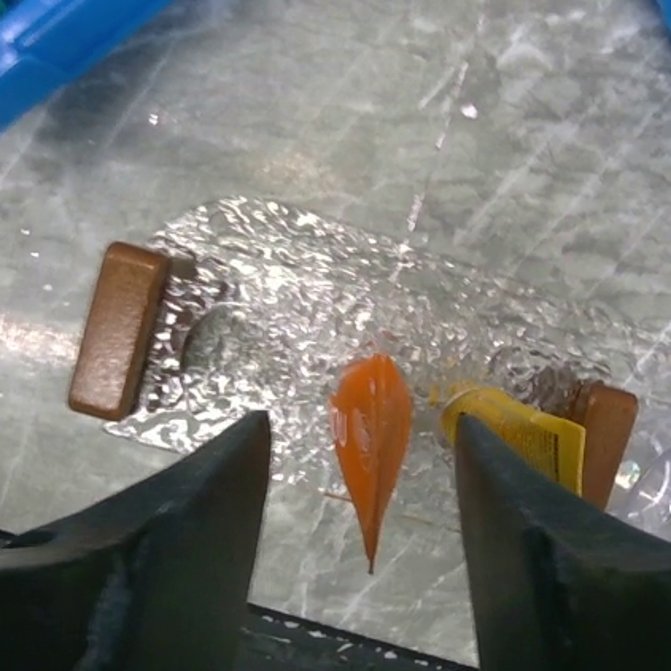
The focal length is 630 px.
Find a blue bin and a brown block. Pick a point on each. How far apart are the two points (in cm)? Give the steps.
Blue bin: pixel (64, 19), depth ≈ 22.5 cm
Brown block: pixel (132, 275), depth ≈ 20.5 cm
Gap across the image ≈ 10.1 cm
Depth gap = 22.5 - 20.5 = 2.0 cm
Straight-line distance = √(gap across the image² + depth gap²) = √(10.1² + 2.0²) = 10.3 cm
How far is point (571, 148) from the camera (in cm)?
29.0
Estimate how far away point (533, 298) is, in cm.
29.6
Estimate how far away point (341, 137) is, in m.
0.284
